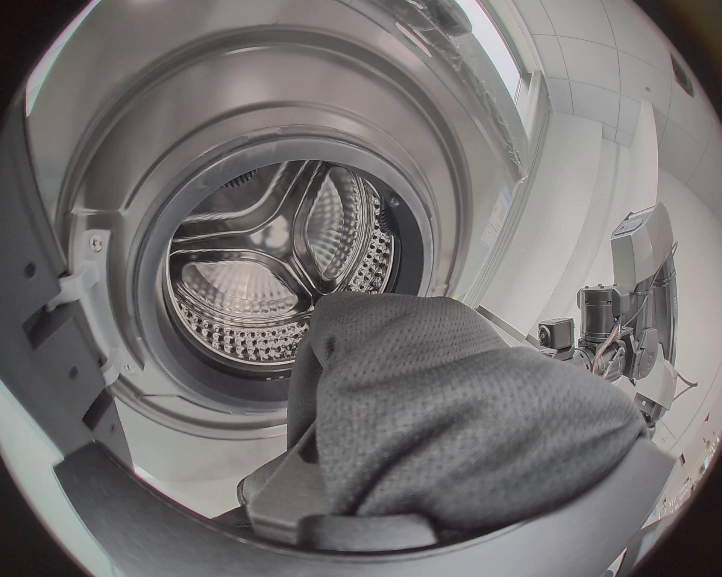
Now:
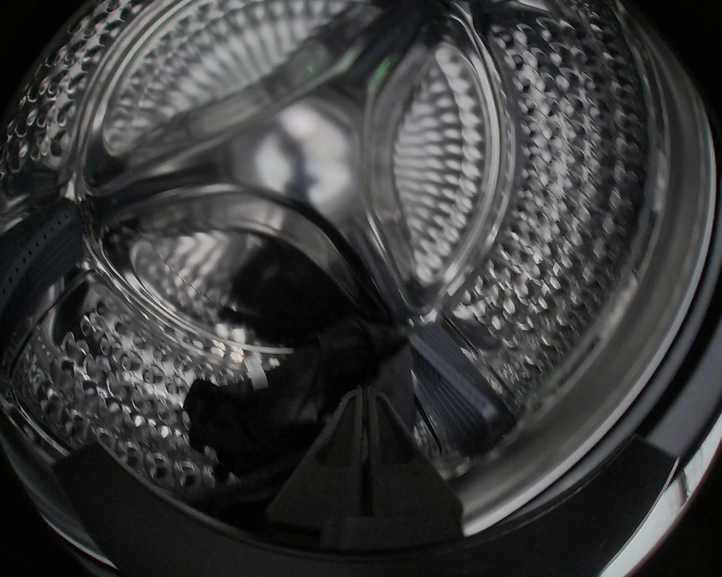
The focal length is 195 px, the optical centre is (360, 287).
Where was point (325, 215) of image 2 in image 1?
[278, 256]
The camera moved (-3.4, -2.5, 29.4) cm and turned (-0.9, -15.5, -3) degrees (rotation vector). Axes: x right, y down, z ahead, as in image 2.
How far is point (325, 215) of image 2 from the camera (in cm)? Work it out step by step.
Same point in image 1: (278, 256)
Lens distortion: small
Corrected for the turn = (278, 256) rotated by (0.9, 15.5, 3) degrees = (336, 252)
Disparity in y = 252 − 215 = 37 px
Pixels from centre = 252 − 287 = -35 px
Depth = (focal length × move down − pixels from centre × move ahead) / disparity = (195 × (-2.5) − (-35) × 29.4) / 37 = (-487.5 − (-1029)) / 37 = 541.5 / 37 = 14.6 cm
